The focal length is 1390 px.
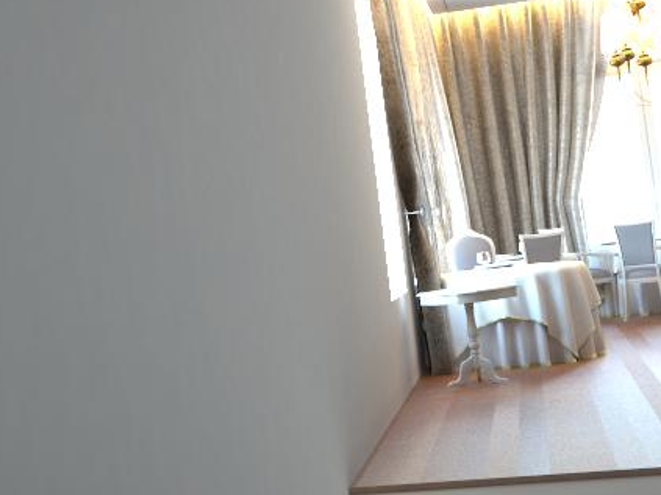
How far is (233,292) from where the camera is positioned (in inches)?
204

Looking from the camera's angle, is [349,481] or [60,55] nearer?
[60,55]

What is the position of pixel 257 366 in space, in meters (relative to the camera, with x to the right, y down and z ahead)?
(-0.29, 0.46, 5.46)

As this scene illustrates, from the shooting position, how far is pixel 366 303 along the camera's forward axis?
922 centimetres

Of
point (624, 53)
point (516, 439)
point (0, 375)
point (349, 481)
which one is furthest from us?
point (624, 53)

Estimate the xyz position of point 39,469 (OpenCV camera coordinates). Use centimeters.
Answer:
(-63, 48, 301)

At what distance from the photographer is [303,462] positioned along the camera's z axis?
6.24 m

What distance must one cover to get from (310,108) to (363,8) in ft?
15.4

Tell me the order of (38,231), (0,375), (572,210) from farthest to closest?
(572,210) → (38,231) → (0,375)

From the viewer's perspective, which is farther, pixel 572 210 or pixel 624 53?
pixel 572 210

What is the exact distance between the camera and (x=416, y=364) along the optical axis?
484 inches

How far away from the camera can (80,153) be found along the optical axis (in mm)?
3514

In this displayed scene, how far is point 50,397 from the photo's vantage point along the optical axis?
3118 mm

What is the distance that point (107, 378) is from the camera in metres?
3.55

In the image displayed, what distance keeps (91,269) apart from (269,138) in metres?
2.88

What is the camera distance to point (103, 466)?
3.45m

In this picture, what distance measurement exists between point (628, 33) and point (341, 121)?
192 inches

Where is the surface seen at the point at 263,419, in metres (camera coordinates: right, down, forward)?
(-0.27, 0.66, 5.47)

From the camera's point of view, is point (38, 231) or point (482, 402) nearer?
point (38, 231)

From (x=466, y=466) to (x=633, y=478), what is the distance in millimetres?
954

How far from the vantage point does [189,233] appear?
4.60m

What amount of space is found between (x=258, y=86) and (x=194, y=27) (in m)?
1.19

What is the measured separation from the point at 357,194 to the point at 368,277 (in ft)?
1.85
